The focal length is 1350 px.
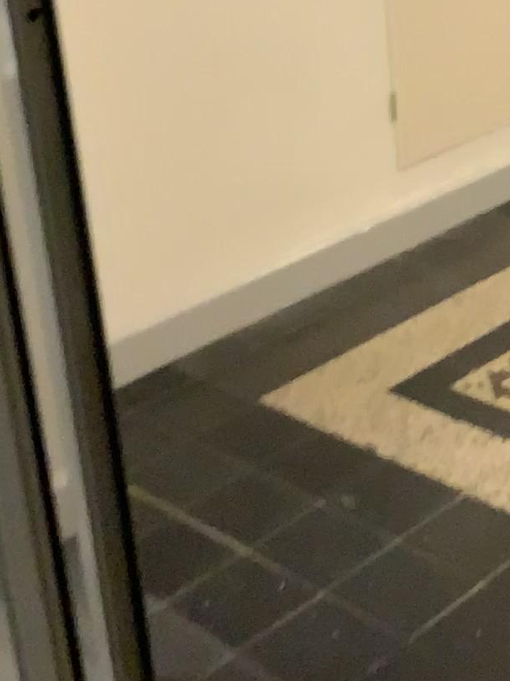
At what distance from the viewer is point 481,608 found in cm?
233

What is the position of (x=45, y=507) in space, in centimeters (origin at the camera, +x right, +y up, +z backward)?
(-30, -24, -201)

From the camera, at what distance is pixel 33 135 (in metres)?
1.82

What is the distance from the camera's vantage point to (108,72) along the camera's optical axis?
9.81 feet

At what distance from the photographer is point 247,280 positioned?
11.4 ft

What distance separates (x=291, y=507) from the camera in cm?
268

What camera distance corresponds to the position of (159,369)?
3263 millimetres

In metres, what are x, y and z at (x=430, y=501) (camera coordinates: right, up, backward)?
(0.34, -0.31, -2.64)

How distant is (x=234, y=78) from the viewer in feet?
10.7

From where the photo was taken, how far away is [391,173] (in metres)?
3.76

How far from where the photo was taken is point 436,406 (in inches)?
117

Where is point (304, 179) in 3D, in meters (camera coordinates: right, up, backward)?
(0.13, 0.42, -3.53)
